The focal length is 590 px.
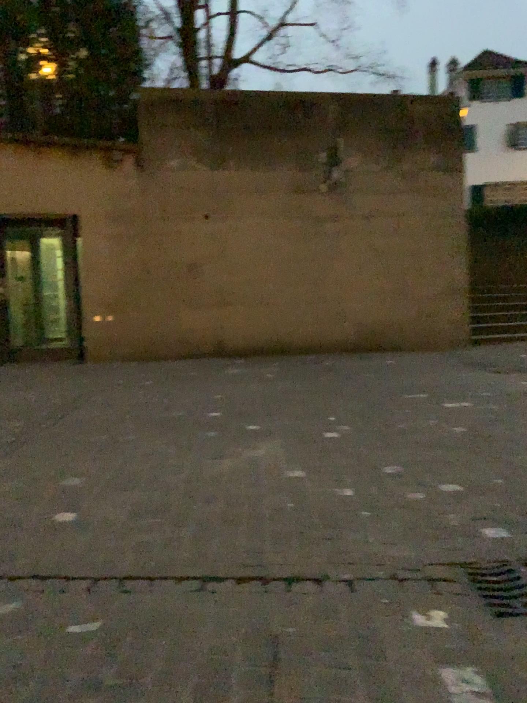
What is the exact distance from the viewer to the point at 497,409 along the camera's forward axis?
4605 mm

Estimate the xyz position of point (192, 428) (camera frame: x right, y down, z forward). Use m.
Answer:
(-0.52, 0.62, 4.32)

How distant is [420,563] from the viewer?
231cm

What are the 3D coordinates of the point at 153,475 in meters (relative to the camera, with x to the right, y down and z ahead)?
(-0.62, 0.75, 3.34)

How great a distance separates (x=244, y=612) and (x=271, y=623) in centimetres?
11

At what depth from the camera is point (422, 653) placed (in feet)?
5.58

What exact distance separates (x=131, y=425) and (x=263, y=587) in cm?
249

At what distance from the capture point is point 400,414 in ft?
15.0

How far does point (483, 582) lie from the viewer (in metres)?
2.15

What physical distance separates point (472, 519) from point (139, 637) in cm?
161

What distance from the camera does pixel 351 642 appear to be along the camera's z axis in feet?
5.78

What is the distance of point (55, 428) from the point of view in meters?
4.34

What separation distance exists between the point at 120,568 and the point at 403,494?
1473mm

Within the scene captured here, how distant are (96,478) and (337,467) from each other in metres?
1.39

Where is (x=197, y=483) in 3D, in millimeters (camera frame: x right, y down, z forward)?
(-355, 766, 3215)

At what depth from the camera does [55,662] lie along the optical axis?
5.48ft

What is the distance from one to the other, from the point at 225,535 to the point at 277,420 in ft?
6.54

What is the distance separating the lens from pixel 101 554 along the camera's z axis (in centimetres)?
239
